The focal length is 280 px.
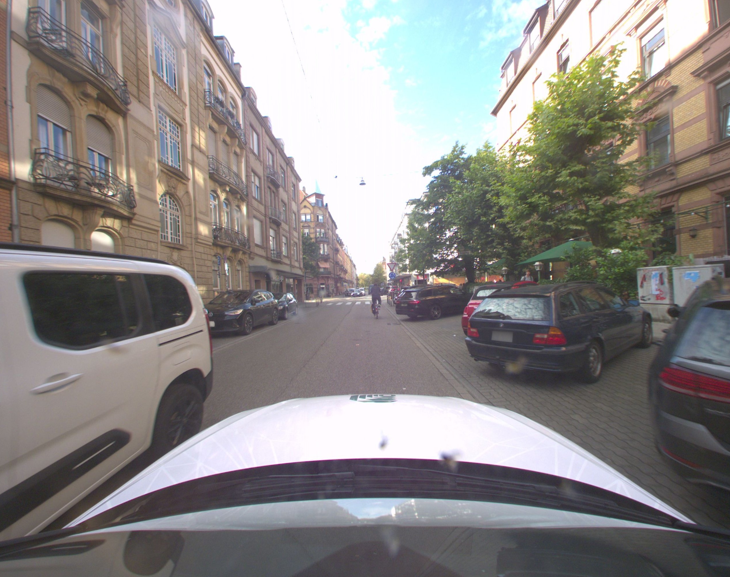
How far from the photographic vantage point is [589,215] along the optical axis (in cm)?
990

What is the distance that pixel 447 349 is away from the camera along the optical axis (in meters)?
6.69

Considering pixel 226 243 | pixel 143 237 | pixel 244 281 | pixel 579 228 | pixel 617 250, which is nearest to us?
pixel 617 250

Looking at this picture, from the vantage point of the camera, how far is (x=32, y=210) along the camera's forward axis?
7.05 meters

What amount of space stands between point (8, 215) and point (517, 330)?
11.1m

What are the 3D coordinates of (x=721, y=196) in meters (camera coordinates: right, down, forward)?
(11.82, -3.01, 9.13)

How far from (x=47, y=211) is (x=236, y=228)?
11.7 metres

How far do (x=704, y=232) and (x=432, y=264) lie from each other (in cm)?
1476

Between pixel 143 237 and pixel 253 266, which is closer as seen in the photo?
pixel 143 237

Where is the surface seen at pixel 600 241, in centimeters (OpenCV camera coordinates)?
(882, -172, 1038)

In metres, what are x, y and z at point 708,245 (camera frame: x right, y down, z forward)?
(11.82, -1.48, 9.50)

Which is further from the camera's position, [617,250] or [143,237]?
[143,237]

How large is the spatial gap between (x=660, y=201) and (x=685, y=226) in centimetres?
137

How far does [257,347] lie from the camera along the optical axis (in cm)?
764

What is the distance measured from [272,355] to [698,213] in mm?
14863

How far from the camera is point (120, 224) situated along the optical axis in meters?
9.54

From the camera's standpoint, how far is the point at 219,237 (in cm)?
1523

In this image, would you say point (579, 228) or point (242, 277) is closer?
point (579, 228)

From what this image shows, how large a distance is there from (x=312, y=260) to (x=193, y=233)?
43.8 m

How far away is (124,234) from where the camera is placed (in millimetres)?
9665

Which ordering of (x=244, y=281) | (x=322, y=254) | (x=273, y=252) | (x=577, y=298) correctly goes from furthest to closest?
1. (x=322, y=254)
2. (x=273, y=252)
3. (x=244, y=281)
4. (x=577, y=298)

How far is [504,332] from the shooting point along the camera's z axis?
4.20 metres

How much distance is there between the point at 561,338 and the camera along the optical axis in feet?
12.3
